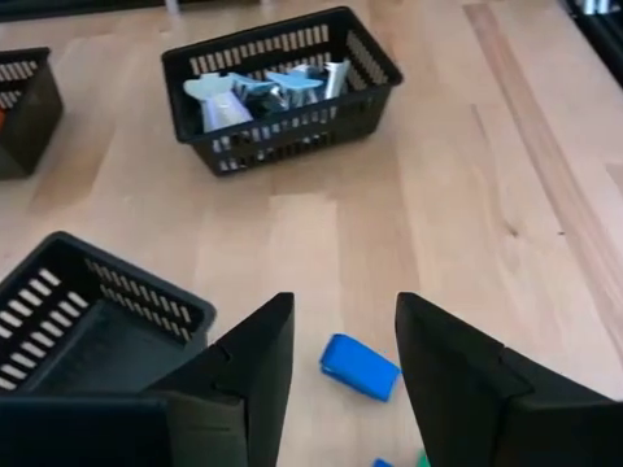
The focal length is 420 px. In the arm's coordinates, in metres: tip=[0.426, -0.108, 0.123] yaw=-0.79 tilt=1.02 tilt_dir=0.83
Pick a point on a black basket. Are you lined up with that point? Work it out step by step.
Black basket: pixel (319, 38)
Where the gripper would land if it went straight down: (345, 435)
Gap right in the image ≈ -0.005 m
Gap up in the image ≈ 0.295 m
Image right, in the arm's axes = (cos(yaw), sin(yaw)) = (cos(-0.79), sin(-0.79)) = (0.704, -0.710)
Image up, in the arm's axes = (-sin(yaw), cos(yaw)) = (0.710, 0.704)
Move = gap right × image right + gap up × image up = -0.005 × (0.704, -0.710) + 0.295 × (0.710, 0.704) = (0.206, 0.211) m
Target = tip + move = (0.426, -0.108) + (0.206, 0.211) = (0.632, 0.103) m
Distance to move = √(0.206² + 0.211²) = 0.295 m
Lined up (within 0.02 m)? 0.295 ≥ 0.02, so no
